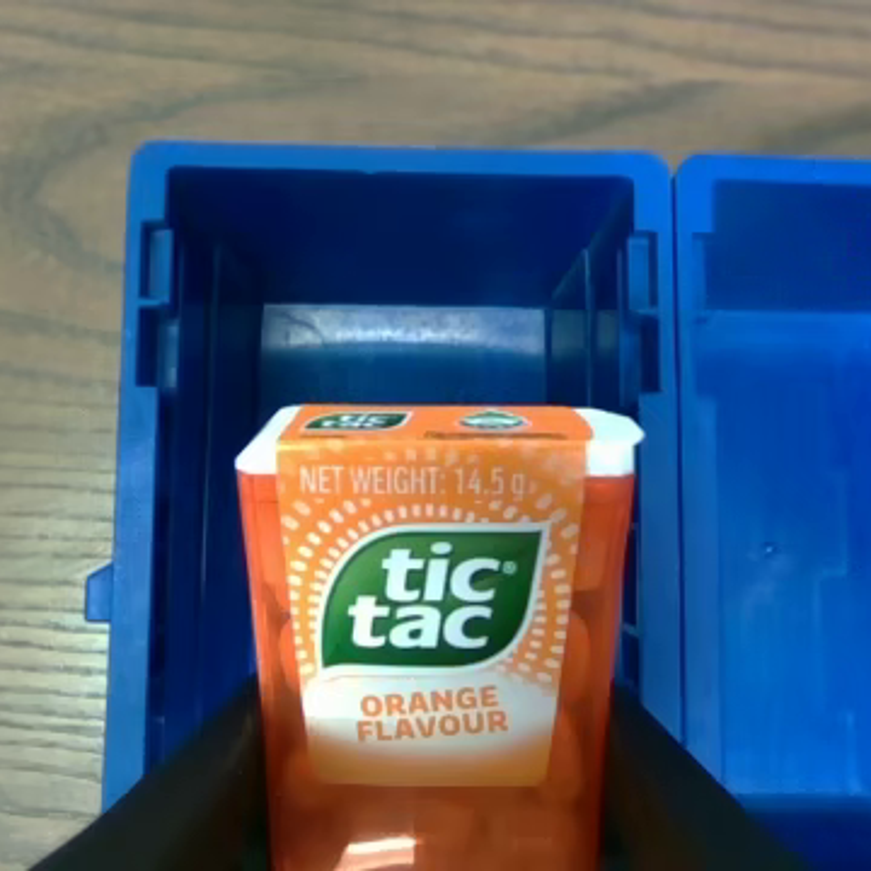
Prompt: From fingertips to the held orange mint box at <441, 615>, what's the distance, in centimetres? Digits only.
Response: 3.1

